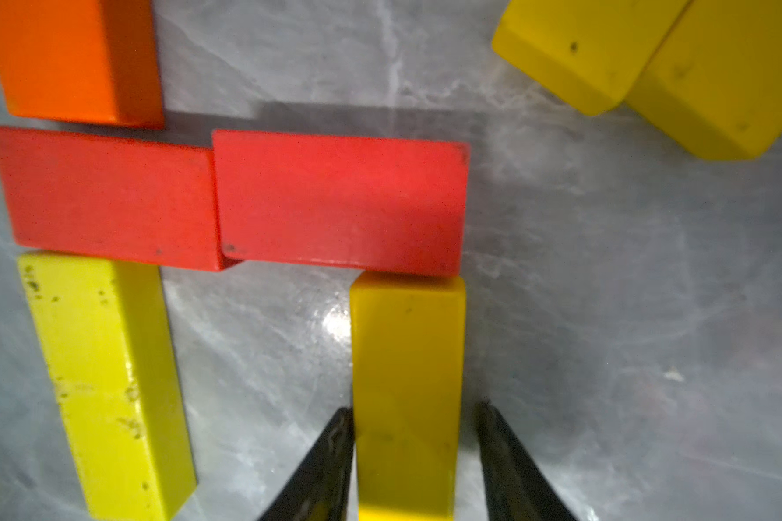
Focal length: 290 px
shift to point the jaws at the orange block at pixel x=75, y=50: Left 8 centimeters, then up 10 centimeters.
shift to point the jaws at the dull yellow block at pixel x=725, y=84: Right 6 centimeters, then up 9 centimeters.
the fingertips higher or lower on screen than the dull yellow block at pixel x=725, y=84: Lower.
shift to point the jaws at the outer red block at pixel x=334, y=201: Left 2 centimeters, then up 7 centimeters.
